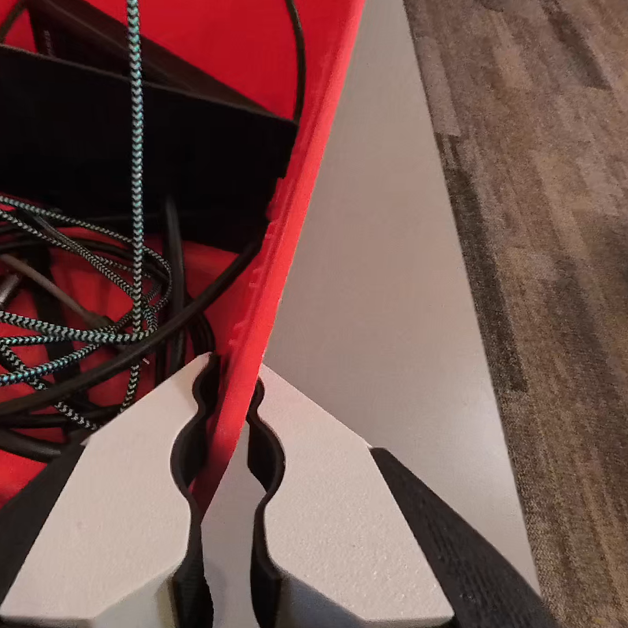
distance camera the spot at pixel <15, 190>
It's 8.7 in away.
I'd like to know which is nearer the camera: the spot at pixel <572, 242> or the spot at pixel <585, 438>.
The spot at pixel <585, 438>, it seems.
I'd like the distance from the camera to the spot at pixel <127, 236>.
The camera is 9.1 in from the spot at pixel <127, 236>.
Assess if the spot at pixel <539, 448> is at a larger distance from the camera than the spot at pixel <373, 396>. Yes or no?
yes
